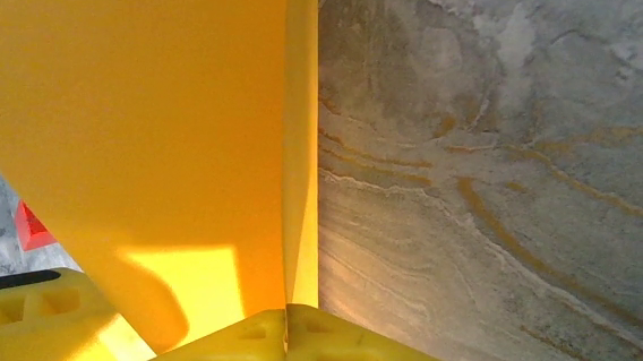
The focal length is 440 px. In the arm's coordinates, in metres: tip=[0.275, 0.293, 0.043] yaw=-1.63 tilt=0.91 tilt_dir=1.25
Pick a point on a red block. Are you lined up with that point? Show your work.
Red block: at (35, 235)
Going straight down, the gripper lands at: (370, 287)
Error right in the image ≈ -0.282 m
Error up in the image ≈ -0.067 m (as if seen from straight overhead; perspective puts the point's pixel above the landing spot)
Image right, in the arm's axes = (cos(yaw), sin(yaw)) = (cos(-1.63), sin(-1.63)) = (-0.059, -0.998)
Image up, in the arm's axes = (-sin(yaw), cos(yaw)) = (0.998, -0.059)
Move = error right × image right + error up × image up = -0.282 × (-0.059, -0.998) + (-0.067) × (0.998, -0.059) = (-0.050, 0.285) m
New position = tip + move = (0.275, 0.293) + (-0.050, 0.285) = (0.225, 0.578) m
Length of the move = √((-0.050)² + 0.285²) = 0.289 m
Lined up (within 0.02 m)? 0.289 ≥ 0.02, so no
